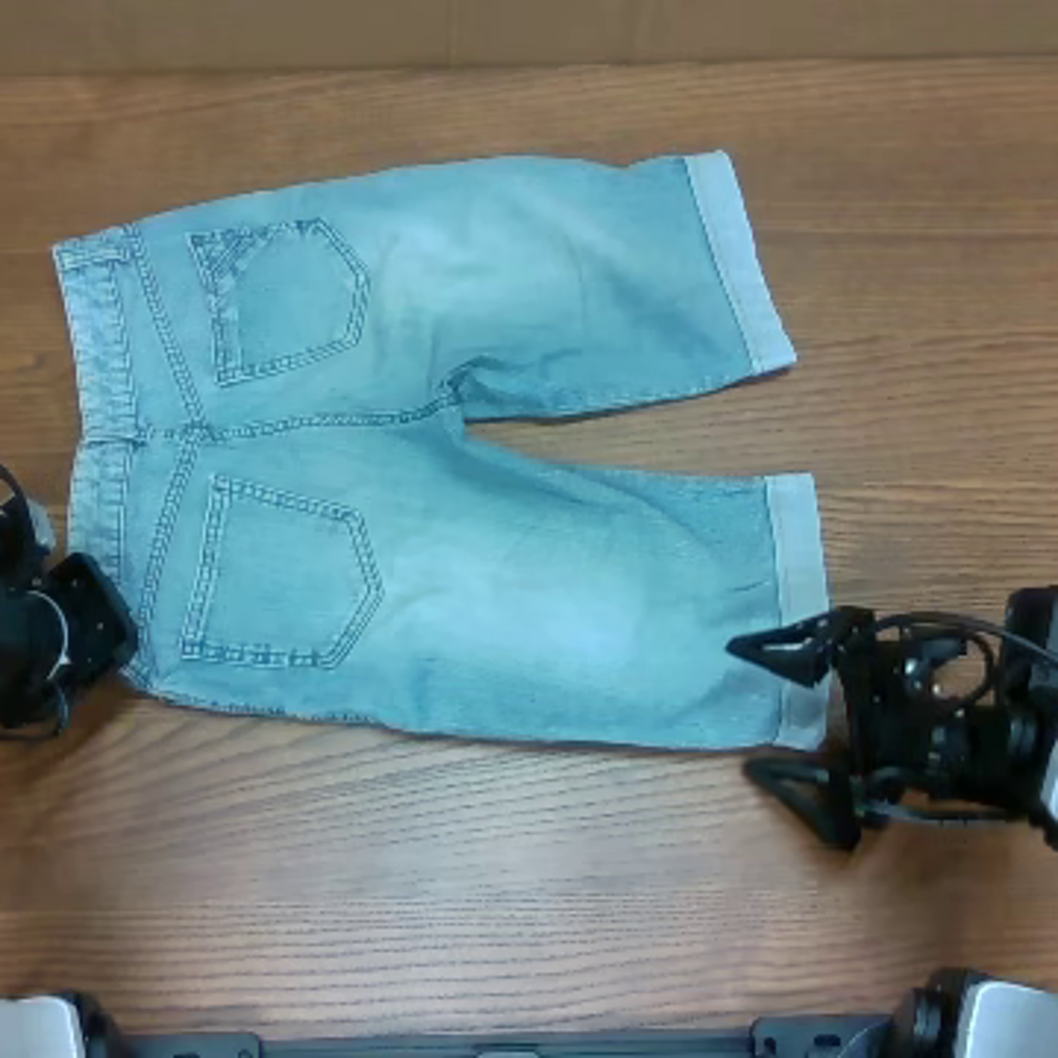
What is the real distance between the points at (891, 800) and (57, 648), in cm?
51.1
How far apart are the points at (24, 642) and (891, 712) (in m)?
0.501
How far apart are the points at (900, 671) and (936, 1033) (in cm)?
21.2
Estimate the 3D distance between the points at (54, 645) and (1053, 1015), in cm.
54.7
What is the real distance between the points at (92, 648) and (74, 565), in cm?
5.2
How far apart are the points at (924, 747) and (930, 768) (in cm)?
1.2
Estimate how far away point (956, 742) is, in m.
0.762
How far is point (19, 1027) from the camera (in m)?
0.620
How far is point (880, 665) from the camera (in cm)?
79.5
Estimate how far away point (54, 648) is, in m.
0.776
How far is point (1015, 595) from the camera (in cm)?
78.1
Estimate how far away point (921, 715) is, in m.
0.782
